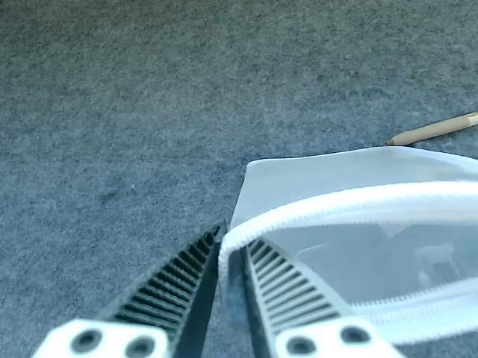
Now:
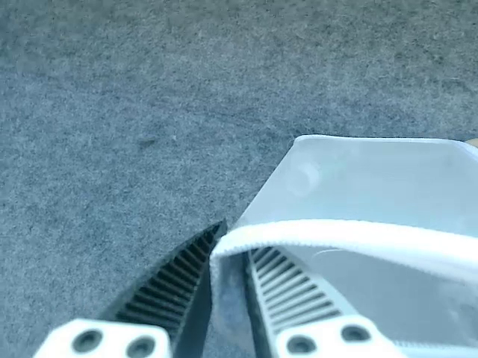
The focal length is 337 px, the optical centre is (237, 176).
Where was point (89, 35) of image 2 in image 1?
[46, 111]
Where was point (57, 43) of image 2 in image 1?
[18, 123]
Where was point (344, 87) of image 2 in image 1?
[279, 113]
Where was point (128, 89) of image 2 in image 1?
[86, 152]
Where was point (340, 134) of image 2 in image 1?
[283, 154]
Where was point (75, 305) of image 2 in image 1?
out of view
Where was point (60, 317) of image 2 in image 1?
out of view
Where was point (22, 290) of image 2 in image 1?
out of view
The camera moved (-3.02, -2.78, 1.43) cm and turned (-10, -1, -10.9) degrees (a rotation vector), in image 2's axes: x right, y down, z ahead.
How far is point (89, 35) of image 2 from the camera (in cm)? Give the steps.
Same point in image 1: (46, 111)
Lens distortion: small
Without the rotation = (46, 111) rotated by (10, 1, 10.9) degrees = (65, 11)
Disparity in x = 65 - 89 = -24 px
Pixels from centre = 65 - 237 = -172 px
Depth = (focal length × move right - pixels from centre × move ahead) / disparity = (337 × (-3.02) - (-172) × 1.43) / (-24) = (-1017.74 - (-245.96)) / (-24) = -771.78 / (-24) = 32.2 cm
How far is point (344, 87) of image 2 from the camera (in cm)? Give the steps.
Same point in image 1: (279, 113)
Lens distortion: small
Without the rotation = (279, 113) rotated by (10, 1, 10.9) degrees = (305, 60)
Disparity in x = 305 - 344 = -39 px
Pixels from centre = 305 - 237 = 68 px
Depth = (focal length × move right - pixels from centre × move ahead) / disparity = (337 × (-3.02) - 68 × 1.43) / (-39) = (-1017.74 - 97.24) / (-39) = -1114.98 / (-39) = 28.6 cm
